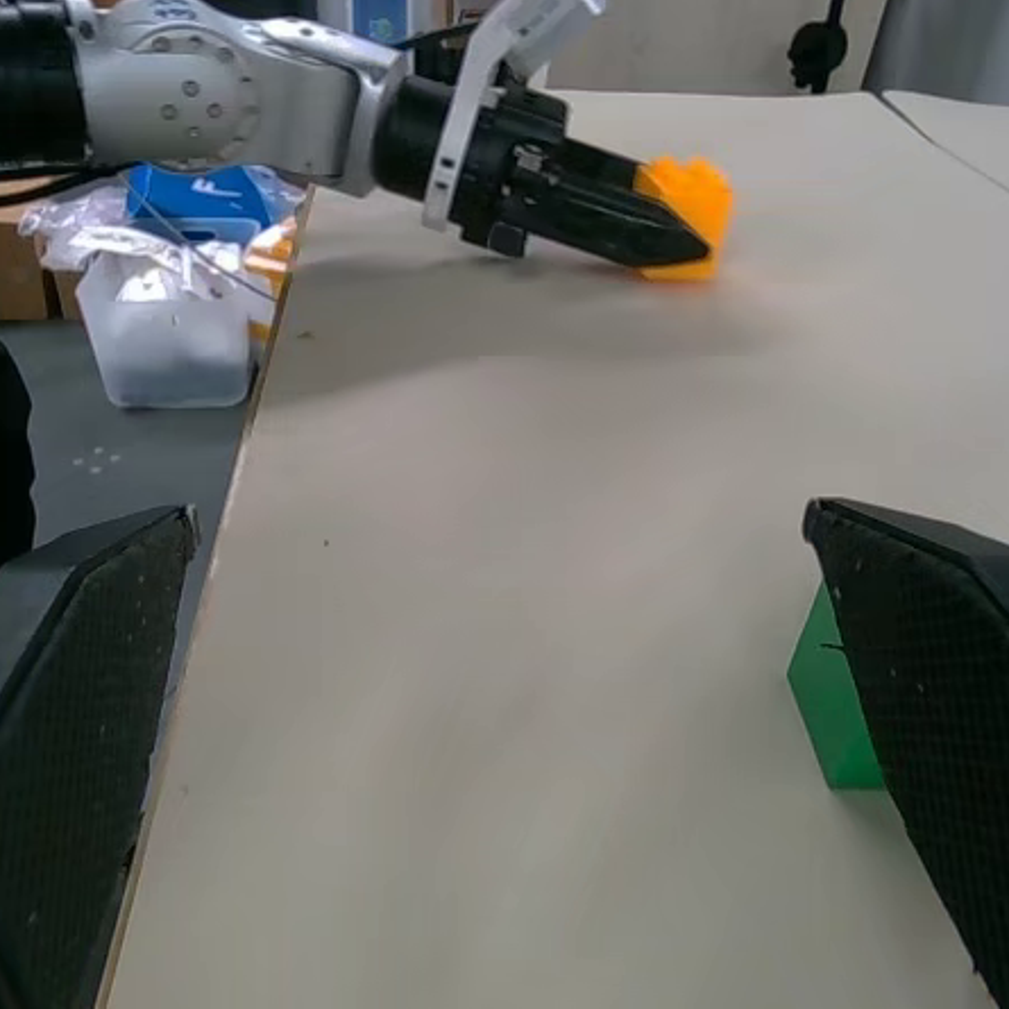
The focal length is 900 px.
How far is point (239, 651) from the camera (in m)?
0.214
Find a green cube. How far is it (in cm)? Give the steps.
Location: (833, 706)
Edge pixels: (805, 626), (853, 789)
Size in pixels = √((853 - 805)² + (789 - 626)²) = 170 px
Physical size ≈ 3.6 cm
Depth = focal length · physical size / size in pixels = 900 · 3.6 / 170 = 19.1 cm
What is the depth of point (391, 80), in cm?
35.8
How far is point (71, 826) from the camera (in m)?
0.068
